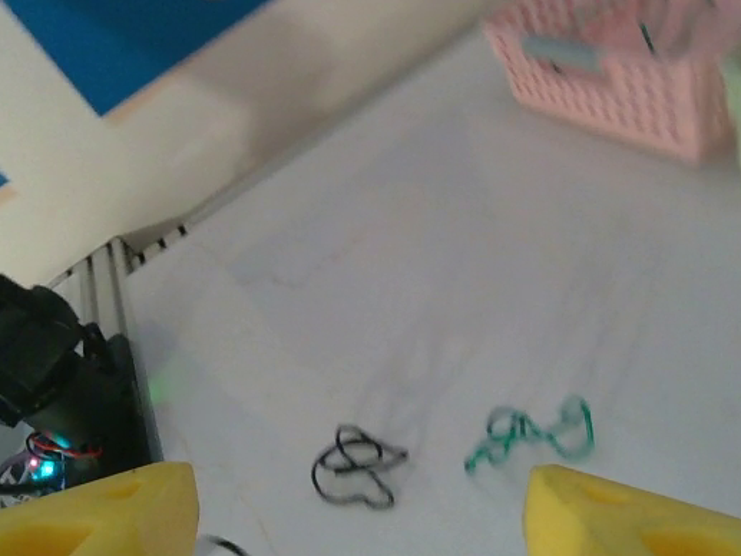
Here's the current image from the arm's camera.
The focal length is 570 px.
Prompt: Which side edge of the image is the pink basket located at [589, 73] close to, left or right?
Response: Right

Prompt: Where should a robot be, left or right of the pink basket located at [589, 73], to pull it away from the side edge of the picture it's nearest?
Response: Left

